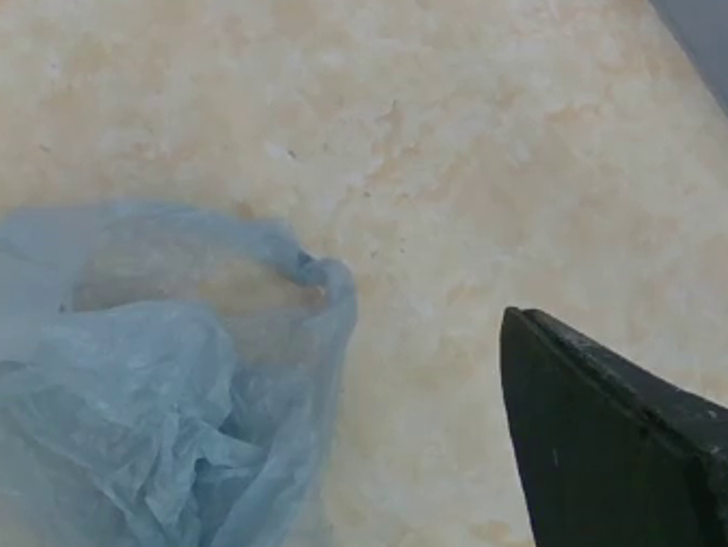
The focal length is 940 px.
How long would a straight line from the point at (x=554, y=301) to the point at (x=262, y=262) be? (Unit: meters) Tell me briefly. That's roughly 0.208 m.
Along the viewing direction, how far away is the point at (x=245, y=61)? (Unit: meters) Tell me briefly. Roughly 0.609 m.
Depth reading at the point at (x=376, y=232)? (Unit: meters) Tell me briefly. Roughly 0.610 m from the viewpoint.
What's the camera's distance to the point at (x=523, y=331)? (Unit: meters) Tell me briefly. The point at (x=523, y=331) sits about 0.147 m away.
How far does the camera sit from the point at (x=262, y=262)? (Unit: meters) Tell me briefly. Approximately 0.569 m.
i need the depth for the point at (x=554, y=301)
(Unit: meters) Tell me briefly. That's 0.654 m.
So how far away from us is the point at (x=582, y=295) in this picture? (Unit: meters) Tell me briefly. That's 0.666 m.
